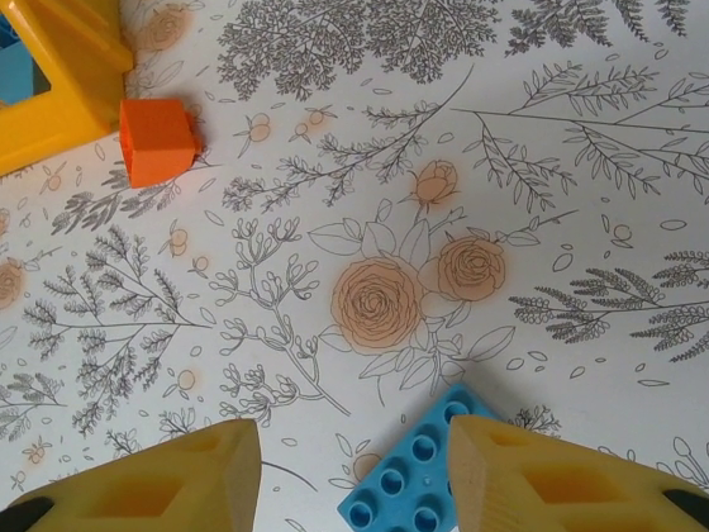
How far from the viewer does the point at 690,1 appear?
0.189m

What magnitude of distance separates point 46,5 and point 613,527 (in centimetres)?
27.6

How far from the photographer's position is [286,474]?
206 mm

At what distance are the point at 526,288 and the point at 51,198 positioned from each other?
26.1cm

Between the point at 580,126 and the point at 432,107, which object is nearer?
the point at 580,126

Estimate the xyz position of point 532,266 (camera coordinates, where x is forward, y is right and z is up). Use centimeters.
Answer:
(19.0, 6.8, 0.0)

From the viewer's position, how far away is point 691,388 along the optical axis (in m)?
0.167

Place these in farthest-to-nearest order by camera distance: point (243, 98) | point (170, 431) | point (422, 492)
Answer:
point (243, 98) > point (170, 431) > point (422, 492)

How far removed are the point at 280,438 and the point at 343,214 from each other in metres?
0.100

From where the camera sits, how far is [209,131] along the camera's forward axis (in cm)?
25.2

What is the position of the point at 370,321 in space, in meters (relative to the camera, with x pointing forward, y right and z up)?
(0.207, 0.007, -0.023)

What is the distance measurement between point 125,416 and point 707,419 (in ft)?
0.782

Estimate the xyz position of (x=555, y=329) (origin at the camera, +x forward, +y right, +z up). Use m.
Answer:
(0.184, 0.074, -0.024)

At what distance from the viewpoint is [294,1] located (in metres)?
0.250

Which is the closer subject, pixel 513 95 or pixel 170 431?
pixel 513 95

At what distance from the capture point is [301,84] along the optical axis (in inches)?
9.41

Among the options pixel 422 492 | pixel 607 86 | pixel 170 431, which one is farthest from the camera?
pixel 170 431

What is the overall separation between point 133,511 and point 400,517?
121 millimetres

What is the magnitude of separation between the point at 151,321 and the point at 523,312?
17.2cm

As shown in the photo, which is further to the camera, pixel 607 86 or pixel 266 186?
pixel 266 186

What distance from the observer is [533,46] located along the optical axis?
206 millimetres

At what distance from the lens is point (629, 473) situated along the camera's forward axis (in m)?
0.069

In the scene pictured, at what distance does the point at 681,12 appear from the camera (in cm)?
18.9
